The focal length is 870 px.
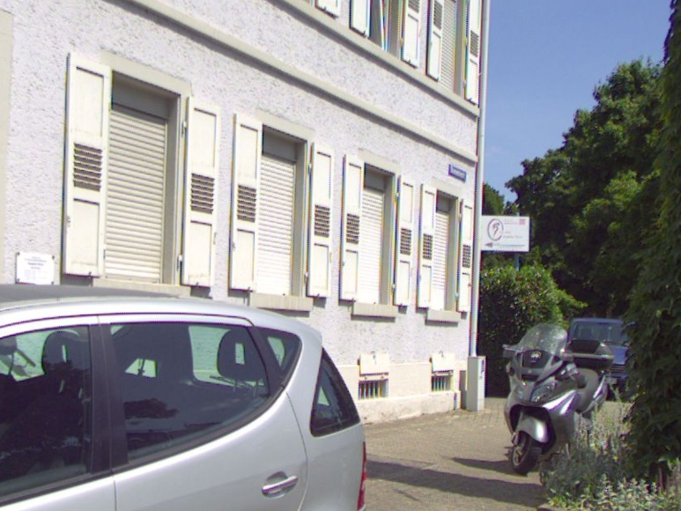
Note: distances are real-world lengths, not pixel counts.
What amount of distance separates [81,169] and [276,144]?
3589mm

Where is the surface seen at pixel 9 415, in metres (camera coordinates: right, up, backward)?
(-1.35, -0.63, -3.39)

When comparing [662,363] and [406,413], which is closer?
[662,363]

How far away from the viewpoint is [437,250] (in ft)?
50.0

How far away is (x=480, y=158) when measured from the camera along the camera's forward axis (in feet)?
53.8

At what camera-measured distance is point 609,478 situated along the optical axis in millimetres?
7706

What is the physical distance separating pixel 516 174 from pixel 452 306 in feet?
166

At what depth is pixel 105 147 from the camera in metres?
7.85

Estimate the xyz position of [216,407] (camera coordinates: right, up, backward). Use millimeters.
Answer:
(-553, -651, -3856)

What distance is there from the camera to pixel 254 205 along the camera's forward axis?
10003mm

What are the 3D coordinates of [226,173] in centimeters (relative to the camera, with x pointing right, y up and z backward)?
(-126, 87, -962)

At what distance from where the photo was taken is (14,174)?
22.9 feet

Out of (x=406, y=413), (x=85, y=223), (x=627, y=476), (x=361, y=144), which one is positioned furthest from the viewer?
(x=406, y=413)

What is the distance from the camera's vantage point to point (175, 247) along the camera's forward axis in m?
8.90

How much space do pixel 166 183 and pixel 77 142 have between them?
4.95 feet

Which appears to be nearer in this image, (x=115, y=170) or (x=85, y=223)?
(x=85, y=223)

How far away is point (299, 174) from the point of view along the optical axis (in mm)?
11171

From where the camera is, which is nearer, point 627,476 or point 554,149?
point 627,476

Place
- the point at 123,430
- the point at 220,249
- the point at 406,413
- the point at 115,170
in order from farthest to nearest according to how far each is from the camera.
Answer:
the point at 406,413 → the point at 220,249 → the point at 115,170 → the point at 123,430

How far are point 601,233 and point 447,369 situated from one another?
3353cm

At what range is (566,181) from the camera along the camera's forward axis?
200ft

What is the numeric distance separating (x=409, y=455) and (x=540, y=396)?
1.49 meters

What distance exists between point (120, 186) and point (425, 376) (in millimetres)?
7348
